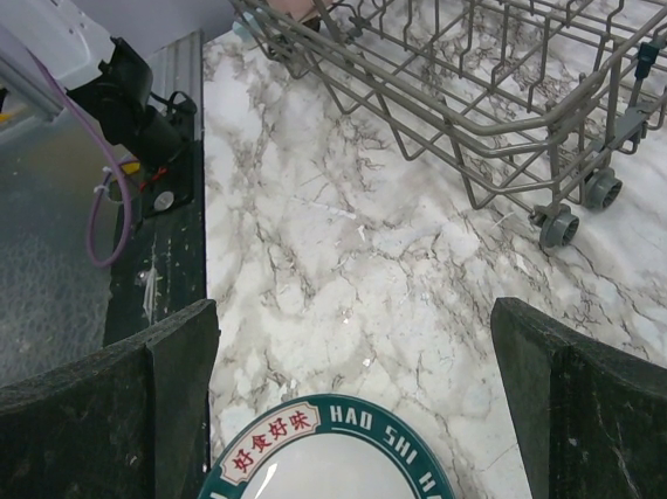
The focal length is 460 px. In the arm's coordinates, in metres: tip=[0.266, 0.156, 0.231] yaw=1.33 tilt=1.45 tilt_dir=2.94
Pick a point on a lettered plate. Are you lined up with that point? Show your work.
Lettered plate: pixel (329, 461)
Going straight down, the gripper lands at: (463, 432)
Error right in the picture ~ -0.099 m
Error up in the picture ~ -0.014 m
Picture right, in the arm's axes = (cos(yaw), sin(yaw)) = (cos(1.33), sin(1.33)) = (0.238, 0.971)
Picture up, in the arm's axes = (-sin(yaw), cos(yaw)) = (-0.971, 0.238)
Move = error right * picture right + error up * picture up = -0.099 * (0.238, 0.971) + (-0.014) * (-0.971, 0.238) = (-0.010, -0.099) m
Target = tip + move = (0.266, 0.156) + (-0.010, -0.099) = (0.256, 0.057) m
Distance to move = sqrt((-0.010)**2 + (-0.099)**2) = 0.100 m
Lined up (within 0.02 m)? 0.100 >= 0.02, so no
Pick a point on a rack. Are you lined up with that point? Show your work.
Rack: pixel (521, 75)
Going straight down, the gripper lands at: (463, 432)
Error right in the picture ~ 0.101 m
Error up in the picture ~ 0.344 m
Picture right, in the arm's axes = (cos(yaw), sin(yaw)) = (cos(1.33), sin(1.33)) = (0.238, 0.971)
Picture up, in the arm's axes = (-sin(yaw), cos(yaw)) = (-0.971, 0.238)
Move = error right * picture right + error up * picture up = 0.101 * (0.238, 0.971) + 0.344 * (-0.971, 0.238) = (-0.310, 0.180) m
Target = tip + move = (0.266, 0.156) + (-0.310, 0.180) = (-0.044, 0.336) m
Distance to move = sqrt((-0.310)**2 + 0.180**2) = 0.358 m
Lined up (within 0.02 m)? 0.358 >= 0.02, so no
